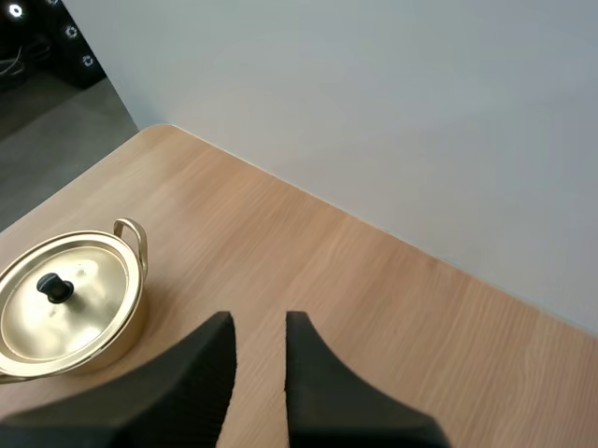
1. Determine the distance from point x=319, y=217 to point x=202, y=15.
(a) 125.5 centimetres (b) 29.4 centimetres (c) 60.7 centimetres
b
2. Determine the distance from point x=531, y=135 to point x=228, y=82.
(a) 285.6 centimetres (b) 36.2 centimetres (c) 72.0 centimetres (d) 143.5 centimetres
b
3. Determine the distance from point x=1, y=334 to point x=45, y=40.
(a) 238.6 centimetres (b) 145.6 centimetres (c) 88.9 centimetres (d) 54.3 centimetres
a
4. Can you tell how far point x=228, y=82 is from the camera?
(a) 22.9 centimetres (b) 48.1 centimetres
b
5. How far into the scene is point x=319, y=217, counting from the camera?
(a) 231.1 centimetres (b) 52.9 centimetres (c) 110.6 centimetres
b
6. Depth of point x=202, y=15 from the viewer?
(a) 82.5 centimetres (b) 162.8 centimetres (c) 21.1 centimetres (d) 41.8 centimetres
d
